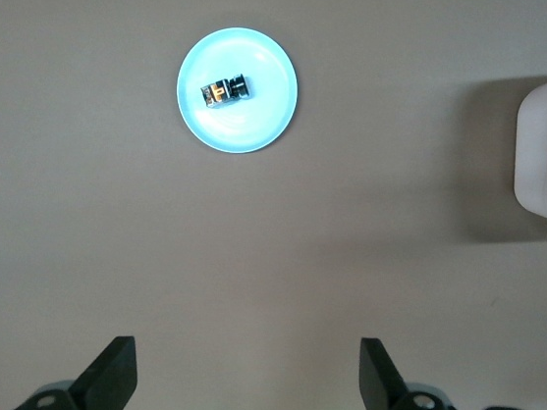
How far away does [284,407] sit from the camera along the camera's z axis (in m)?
0.68

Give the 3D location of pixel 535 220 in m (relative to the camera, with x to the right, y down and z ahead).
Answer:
(0.425, 0.025, 0.612)

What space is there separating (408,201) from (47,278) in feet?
2.08

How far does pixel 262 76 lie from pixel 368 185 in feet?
0.79

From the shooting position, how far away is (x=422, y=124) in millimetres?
598

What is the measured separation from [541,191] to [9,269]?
0.86 metres

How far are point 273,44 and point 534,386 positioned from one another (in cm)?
72.7

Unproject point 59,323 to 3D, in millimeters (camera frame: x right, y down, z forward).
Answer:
(-387, 214, 675)

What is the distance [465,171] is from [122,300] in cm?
61.8

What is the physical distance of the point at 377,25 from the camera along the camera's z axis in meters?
0.58

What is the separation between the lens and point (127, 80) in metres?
0.61

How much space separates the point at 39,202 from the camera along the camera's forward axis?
0.64 meters

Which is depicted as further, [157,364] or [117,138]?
[157,364]

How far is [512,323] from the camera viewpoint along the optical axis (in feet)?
2.10

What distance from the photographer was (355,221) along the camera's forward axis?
625 millimetres

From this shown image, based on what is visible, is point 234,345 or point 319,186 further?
point 234,345

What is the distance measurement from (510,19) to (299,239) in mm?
461

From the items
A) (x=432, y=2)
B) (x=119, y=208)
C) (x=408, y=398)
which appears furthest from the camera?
(x=119, y=208)

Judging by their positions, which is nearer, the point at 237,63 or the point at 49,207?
the point at 237,63

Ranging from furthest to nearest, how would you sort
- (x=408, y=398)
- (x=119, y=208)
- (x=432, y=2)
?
(x=119, y=208)
(x=432, y=2)
(x=408, y=398)

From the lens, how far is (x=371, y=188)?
616 millimetres

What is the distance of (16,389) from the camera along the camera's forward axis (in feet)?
2.29

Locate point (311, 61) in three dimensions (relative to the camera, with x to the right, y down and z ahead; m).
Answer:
(0.059, -0.222, 0.592)
